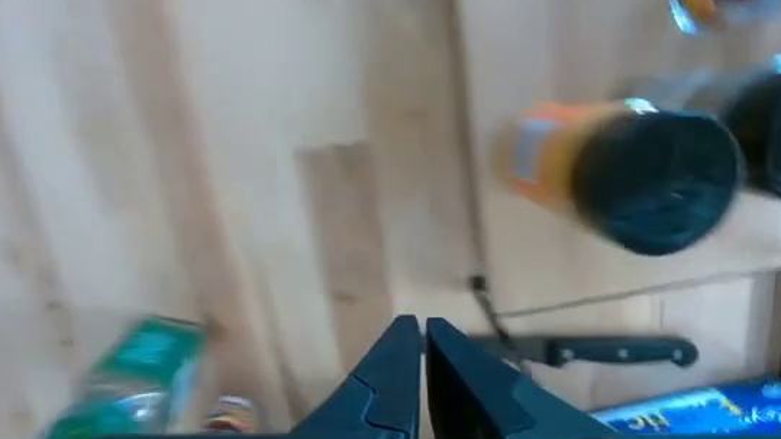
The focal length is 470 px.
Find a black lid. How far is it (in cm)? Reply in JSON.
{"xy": [657, 168], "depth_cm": 13.9}
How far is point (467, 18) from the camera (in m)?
0.222
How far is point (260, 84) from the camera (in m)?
0.269
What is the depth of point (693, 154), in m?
0.136
